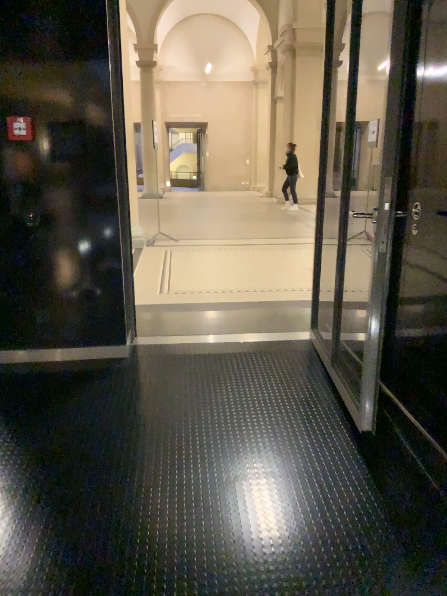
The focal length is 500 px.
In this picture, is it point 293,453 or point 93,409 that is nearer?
point 293,453

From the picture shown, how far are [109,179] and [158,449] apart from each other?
173 cm

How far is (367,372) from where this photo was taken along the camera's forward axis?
2297 millimetres

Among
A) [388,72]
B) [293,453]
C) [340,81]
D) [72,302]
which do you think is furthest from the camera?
[72,302]

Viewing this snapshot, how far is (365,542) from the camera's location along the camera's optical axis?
187 cm

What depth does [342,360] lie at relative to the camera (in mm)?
2900

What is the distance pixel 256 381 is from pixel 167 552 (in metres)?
1.37

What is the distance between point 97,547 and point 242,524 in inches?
21.7

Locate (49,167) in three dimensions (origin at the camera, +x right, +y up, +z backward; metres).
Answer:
(-1.04, 0.74, -2.98)

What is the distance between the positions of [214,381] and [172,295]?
1772 mm

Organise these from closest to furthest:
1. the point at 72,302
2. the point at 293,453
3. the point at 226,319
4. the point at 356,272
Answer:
1. the point at 293,453
2. the point at 356,272
3. the point at 72,302
4. the point at 226,319

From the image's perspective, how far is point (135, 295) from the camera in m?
4.65

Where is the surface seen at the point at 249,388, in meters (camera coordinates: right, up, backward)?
(0.16, -0.58, -2.98)

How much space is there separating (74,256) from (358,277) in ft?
5.69

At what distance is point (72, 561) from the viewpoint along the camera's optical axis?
5.87 feet

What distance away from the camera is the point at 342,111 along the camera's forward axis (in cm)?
262

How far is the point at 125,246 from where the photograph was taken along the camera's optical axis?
11.4 ft

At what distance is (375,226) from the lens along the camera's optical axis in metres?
2.16

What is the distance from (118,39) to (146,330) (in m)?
2.04

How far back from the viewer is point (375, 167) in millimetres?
2098

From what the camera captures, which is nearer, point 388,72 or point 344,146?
point 388,72

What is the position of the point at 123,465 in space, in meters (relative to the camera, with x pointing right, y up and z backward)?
(-0.46, -0.80, -2.29)

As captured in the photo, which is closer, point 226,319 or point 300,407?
point 300,407
